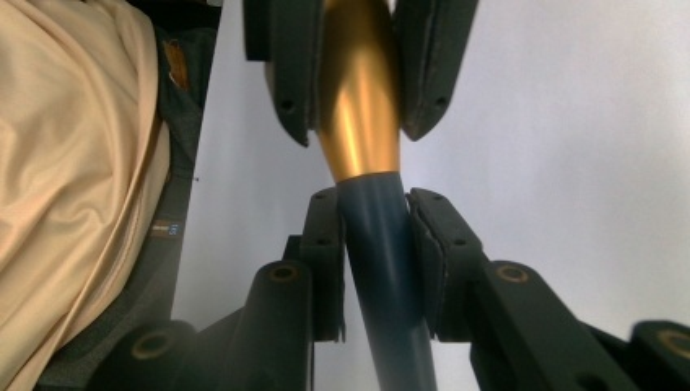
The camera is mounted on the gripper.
Say the depth of the surface at <205, 153>.
=> 18.4 cm
depth from camera for the surface at <583, 33>
=> 19.1 cm
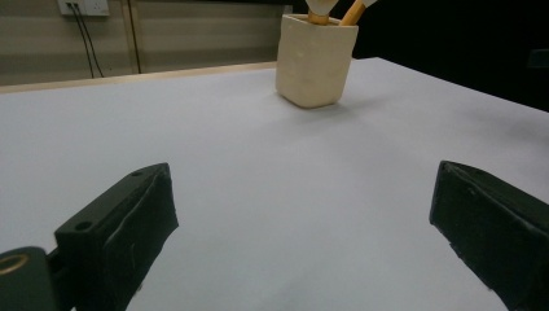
Say the depth of the surface at <399, 52>.
=> 99.6 cm
depth from camera for the surface at <236, 189>
=> 23.7 cm
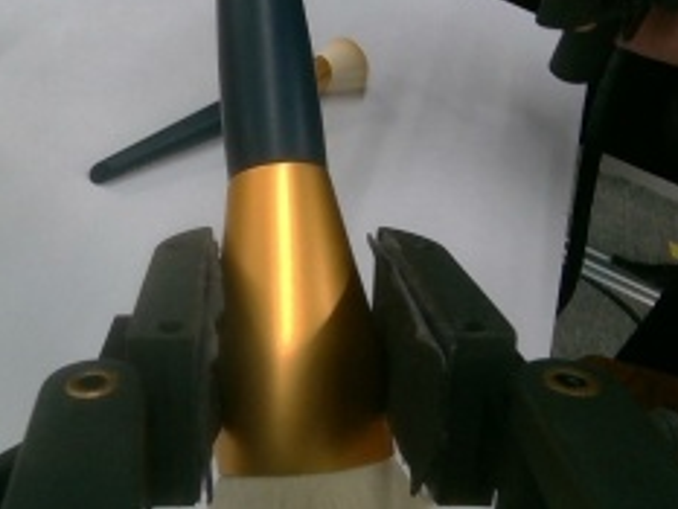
Say the depth of the surface at <62, 184>.
=> 26.0 cm
depth from camera for the surface at <408, 120>
=> 36.9 cm
